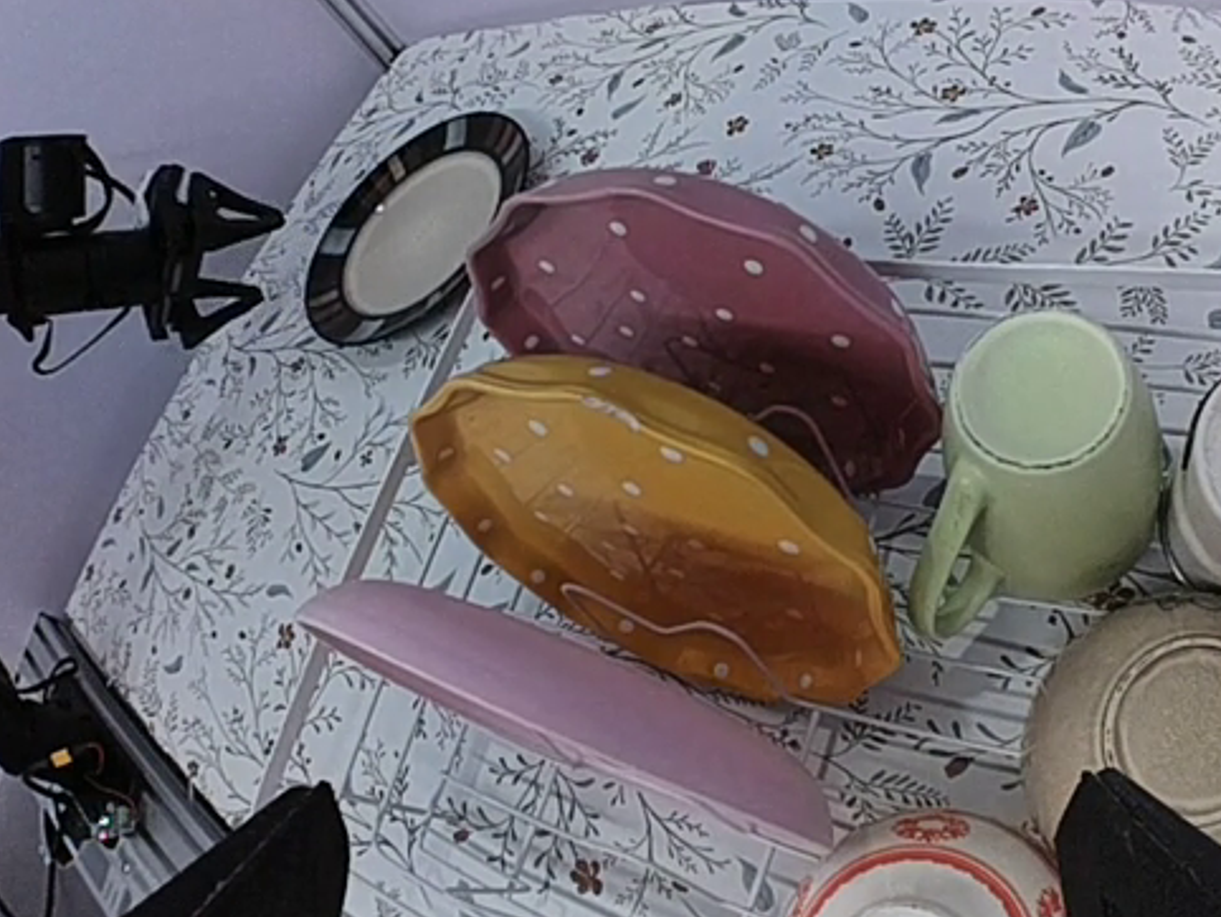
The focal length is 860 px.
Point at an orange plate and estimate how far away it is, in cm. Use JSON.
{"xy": [611, 485], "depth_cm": 29.5}
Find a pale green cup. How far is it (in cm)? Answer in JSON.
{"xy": [1055, 447], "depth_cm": 23.4}
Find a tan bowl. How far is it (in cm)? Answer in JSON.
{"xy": [1184, 695], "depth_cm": 21.9}
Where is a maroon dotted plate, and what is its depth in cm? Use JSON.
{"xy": [682, 277], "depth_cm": 30.7}
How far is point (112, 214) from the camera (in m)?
0.681
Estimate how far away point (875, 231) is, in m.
0.465
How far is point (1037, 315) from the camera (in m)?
0.255
